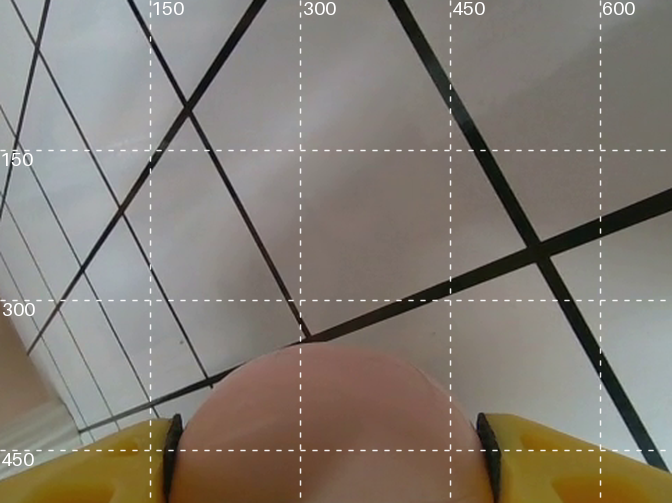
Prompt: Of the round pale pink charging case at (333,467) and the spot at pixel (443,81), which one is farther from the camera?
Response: the spot at pixel (443,81)

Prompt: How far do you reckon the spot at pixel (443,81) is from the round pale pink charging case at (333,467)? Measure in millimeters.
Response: 92 mm

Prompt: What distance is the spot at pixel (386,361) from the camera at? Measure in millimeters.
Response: 92 mm

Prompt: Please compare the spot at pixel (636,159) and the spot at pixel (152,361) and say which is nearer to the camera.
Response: the spot at pixel (636,159)

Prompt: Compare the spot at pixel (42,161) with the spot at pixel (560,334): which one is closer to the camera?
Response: the spot at pixel (560,334)

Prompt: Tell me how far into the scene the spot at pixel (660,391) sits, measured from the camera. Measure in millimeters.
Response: 120 mm

